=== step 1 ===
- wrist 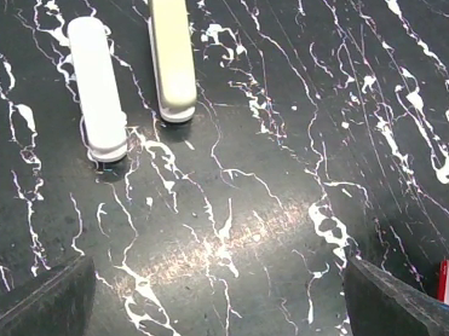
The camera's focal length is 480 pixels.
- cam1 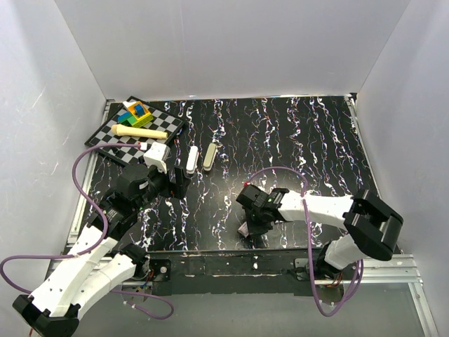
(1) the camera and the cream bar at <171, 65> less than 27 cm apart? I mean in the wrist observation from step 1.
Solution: no
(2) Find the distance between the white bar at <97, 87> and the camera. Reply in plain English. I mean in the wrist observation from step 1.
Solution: The depth of the white bar at <97, 87> is 35.9 cm.
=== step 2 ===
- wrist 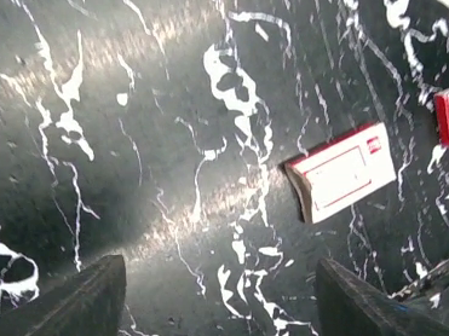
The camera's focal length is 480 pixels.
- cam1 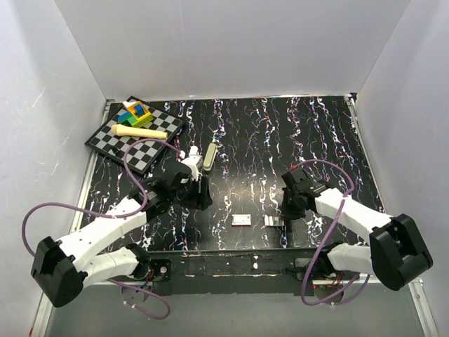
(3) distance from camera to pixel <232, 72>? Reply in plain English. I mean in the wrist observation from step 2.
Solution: From the lens, pixel <232, 72> is about 27.9 cm away.
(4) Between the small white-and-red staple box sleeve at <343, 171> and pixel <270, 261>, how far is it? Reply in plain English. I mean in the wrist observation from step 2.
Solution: As the crow flies, pixel <270, 261> to the small white-and-red staple box sleeve at <343, 171> is 7.2 cm.
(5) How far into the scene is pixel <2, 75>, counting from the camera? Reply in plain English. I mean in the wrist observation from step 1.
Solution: The depth of pixel <2, 75> is 39.9 cm.
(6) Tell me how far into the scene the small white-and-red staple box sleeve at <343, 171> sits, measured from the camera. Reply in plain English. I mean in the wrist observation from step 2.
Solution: From where the picture was taken, the small white-and-red staple box sleeve at <343, 171> is about 29.4 cm away.
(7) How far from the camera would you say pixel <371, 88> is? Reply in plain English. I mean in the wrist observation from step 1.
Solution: The estimated depth of pixel <371, 88> from the camera is 45.3 cm.
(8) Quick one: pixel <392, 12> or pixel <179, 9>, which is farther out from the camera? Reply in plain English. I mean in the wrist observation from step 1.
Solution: Measured from the camera, the farther of pixel <179, 9> and pixel <392, 12> is pixel <392, 12>.
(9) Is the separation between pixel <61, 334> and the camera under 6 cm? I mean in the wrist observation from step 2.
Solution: no
